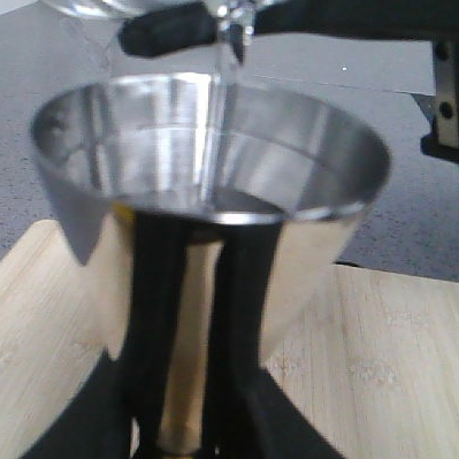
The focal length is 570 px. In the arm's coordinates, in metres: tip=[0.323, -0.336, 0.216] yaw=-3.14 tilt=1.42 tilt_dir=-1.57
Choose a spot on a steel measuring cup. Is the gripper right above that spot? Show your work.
Steel measuring cup: at (208, 190)
Where the gripper would land: (179, 385)
Offset right in the picture ≈ 0.003 m
Offset up in the picture ≈ -0.001 m
Picture right, in the arm's axes = (cos(yaw), sin(yaw)) = (cos(-3.14), sin(-3.14)) = (-1.000, -0.002)
Picture up, in the arm's axes = (-sin(yaw), cos(yaw)) = (0.002, -1.000)
Move = offset right * picture right + offset up * picture up = 0.003 * (-1.000, -0.002) + (-0.001) * (0.002, -1.000) = (-0.003, 0.001) m
New position = tip + move = (0.323, -0.336) + (-0.003, 0.001) = (0.320, -0.335) m
Length of the move = sqrt((-0.003)^2 + 0.001^2) = 0.003 m
Lined up (within 0.02 m)? 0.003 < 0.02, so yes
